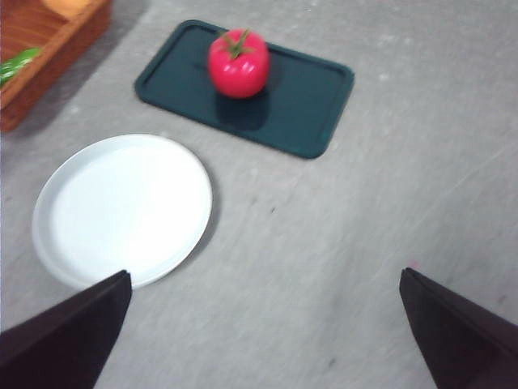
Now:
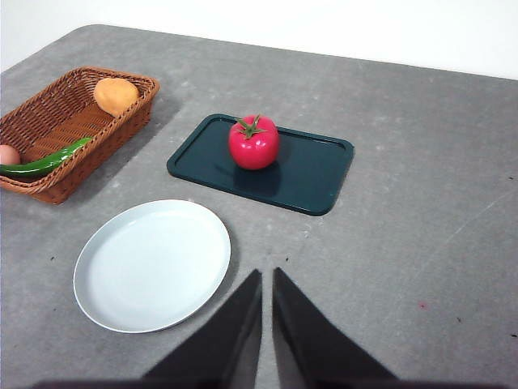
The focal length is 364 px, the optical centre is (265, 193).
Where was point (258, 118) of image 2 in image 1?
[246, 34]
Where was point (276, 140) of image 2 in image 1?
[266, 63]
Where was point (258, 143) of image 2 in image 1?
[245, 66]
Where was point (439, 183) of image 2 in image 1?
[444, 125]
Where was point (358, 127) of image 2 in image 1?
[362, 48]
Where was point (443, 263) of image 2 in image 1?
[438, 219]
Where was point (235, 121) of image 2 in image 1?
[216, 32]
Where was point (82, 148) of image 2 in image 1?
[30, 65]
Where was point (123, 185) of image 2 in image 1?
[83, 110]
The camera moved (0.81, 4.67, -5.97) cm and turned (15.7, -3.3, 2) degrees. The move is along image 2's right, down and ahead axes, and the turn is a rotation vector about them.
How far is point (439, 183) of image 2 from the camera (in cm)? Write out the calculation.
Same point in image 1: (444, 125)
Lens distortion: small
Without the rotation = (444, 125) rotated by (-15.7, 3.3, -2) degrees = (467, 218)
Shift in y = 218 - 183 = 35 px
Pixels from centre = 218 - 193 = 25 px
Depth = (focal length · move down - pixels from centre · move ahead) / shift = (364 · 4.67 - 25 · (-5.97)) / 35 = (1699.88 - (-149.25)) / 35 = 1849.13 / 35 = 52.8 cm
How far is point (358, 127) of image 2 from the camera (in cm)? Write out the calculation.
Same point in image 1: (362, 48)
Lens distortion: small
Without the rotation = (362, 48) rotated by (-15.7, 3.3, -2) degrees = (374, 150)
Shift in y = 150 - 127 = 23 px
Pixels from centre = 150 - 193 = -43 px
Depth = (focal length · move down - pixels from centre · move ahead) / shift = (364 · 4.67 - (-43) · (-5.97)) / 23 = (1699.88 - 256.71) / 23 = 1443.17 / 23 = 62.7 cm
